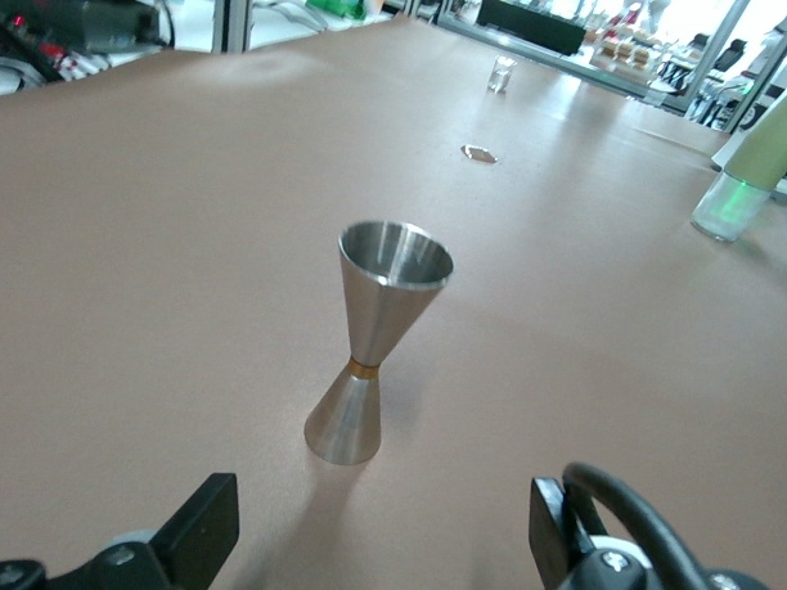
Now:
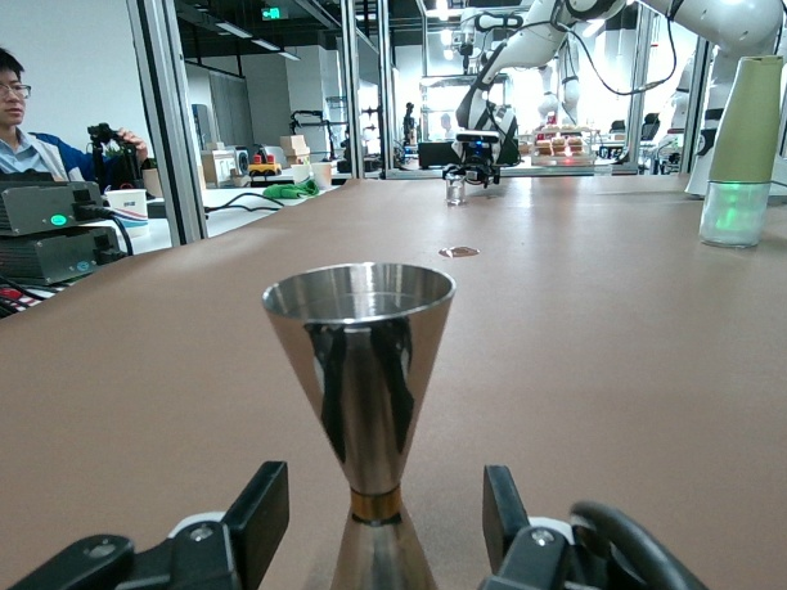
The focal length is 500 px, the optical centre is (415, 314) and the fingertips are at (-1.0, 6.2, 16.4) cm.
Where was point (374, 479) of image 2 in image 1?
[368, 357]
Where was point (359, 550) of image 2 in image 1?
[343, 391]
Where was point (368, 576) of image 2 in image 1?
[344, 407]
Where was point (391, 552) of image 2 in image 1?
[362, 398]
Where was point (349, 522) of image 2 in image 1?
[343, 373]
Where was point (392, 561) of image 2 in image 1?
[361, 403]
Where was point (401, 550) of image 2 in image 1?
[368, 399]
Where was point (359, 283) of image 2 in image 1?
[398, 245]
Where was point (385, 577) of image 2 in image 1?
[353, 411]
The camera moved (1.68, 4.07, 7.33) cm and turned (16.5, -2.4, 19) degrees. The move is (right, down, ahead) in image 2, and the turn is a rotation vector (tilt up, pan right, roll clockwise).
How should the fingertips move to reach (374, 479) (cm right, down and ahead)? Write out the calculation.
Same point in image 1: (368, 357)
Lens distortion: small
Corrected for the turn = (368, 357) rotated by (-16.5, 2.4, -19) degrees = (429, 518)
Disparity in x = 429 - 374 = 55 px
Pixels from centre = 429 - 415 = 14 px
Depth = (focal length * move right - pixels from centre * move ahead) / disparity = (500 * 1.68 - 14 * 7.33) / 55 = (840 - 102.62) / 55 = 737.38 / 55 = 13.4 cm
Right of the camera = (x - centre x) * depth / focal length = (374 - 415) * 13.4 / 500 = -1.1 cm
Down from the camera = (y - centre y) * depth / focal length = (479 - 314) * 13.4 / 500 = 4.4 cm
Offset = (right, down, depth) - fingertips = (-1.1, 4.4, 13.4) - (-1.0, 6.2, 16.4) = (-0.1, -1.8, -3.0) cm
Between the fingers? no
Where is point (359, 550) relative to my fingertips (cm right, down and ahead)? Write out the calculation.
Same point in image 1: (343, 391)
Lens distortion: small
Corrected for the turn = (343, 391) rotated by (-16.5, 2.4, -19) degrees = (415, 565)
Disparity in x = 415 - 359 = 56 px
Pixels from centre = 415 - 415 = 0 px
Depth = (focal length * move right - pixels from centre * move ahead) / disparity = (500 * 1.68 - 0 * 7.33) / 56 = (840 - 0) / 56 = 840 / 56 = 15.0 cm
Right of the camera = (x - centre x) * depth / focal length = (359 - 415) * 15.0 / 500 = -1.7 cm
Down from the camera = (y - centre y) * depth / focal length = (550 - 314) * 15.0 / 500 = 7.1 cm
Offset = (right, down, depth) - fingertips = (-1.7, 7.1, 15.0) - (-1.0, 6.2, 16.4) = (-0.7, 0.9, -1.4) cm
Between the fingers? yes
